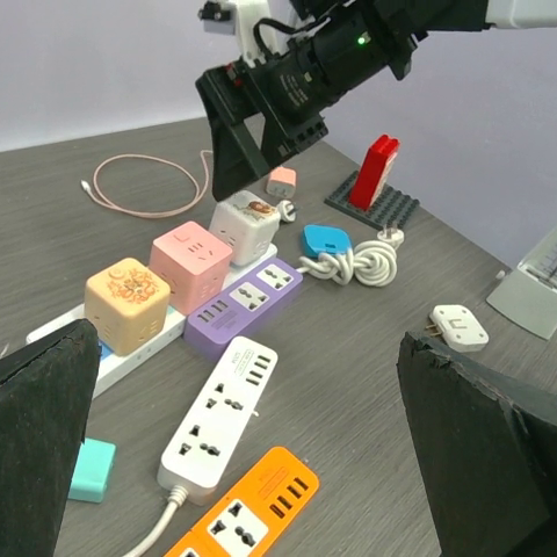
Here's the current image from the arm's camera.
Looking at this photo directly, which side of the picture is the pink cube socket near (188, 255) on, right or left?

left

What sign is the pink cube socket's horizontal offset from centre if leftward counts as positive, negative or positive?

positive

